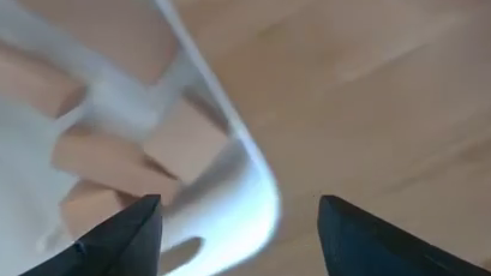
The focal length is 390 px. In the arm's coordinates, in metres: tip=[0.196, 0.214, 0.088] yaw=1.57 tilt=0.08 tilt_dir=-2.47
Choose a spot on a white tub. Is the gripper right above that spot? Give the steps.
White tub: pixel (227, 144)
Where the gripper would land: (241, 130)
Error right in the picture ≈ -0.008 m
Error up in the picture ≈ -0.008 m
Picture right, in the arm's axes = (cos(yaw), sin(yaw)) = (cos(1.57), sin(1.57)) = (0.001, 1.000)
Picture up, in the arm's axes = (-sin(yaw), cos(yaw)) = (-1.000, 0.001)
Move = error right × picture right + error up × picture up = -0.008 × (0.001, 1.000) + (-0.008) × (-1.000, 0.001) = (0.008, -0.008) m
Goal = tip + move = (0.196, 0.214) + (0.008, -0.008) = (0.204, 0.206) m
Distance to move = √(0.008² + (-0.008)²) = 0.011 m
Lined up (within 0.02 m)? 0.011 < 0.02, so yes
